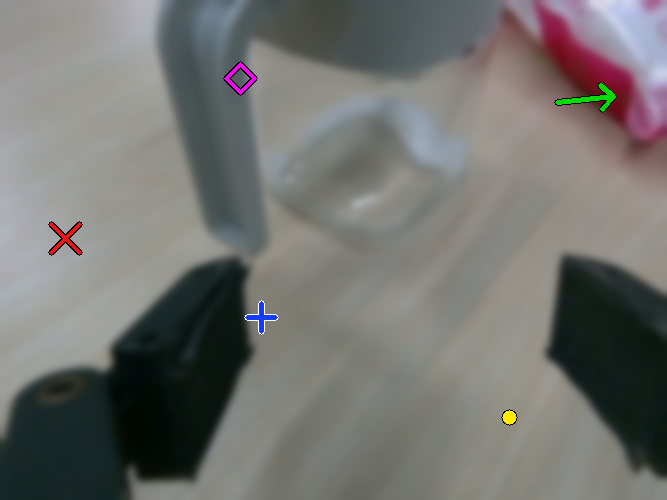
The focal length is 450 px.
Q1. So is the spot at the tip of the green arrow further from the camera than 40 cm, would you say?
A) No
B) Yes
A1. A

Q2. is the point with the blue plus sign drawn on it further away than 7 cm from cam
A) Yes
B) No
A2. A

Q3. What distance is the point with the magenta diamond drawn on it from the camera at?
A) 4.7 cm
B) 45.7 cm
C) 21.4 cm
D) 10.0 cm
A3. D

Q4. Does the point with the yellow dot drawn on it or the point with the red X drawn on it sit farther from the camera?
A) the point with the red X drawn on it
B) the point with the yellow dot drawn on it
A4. A

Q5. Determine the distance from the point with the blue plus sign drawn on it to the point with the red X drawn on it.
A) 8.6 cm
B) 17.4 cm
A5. A

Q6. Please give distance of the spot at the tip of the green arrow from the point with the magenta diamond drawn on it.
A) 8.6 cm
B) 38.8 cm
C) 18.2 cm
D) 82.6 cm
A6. C

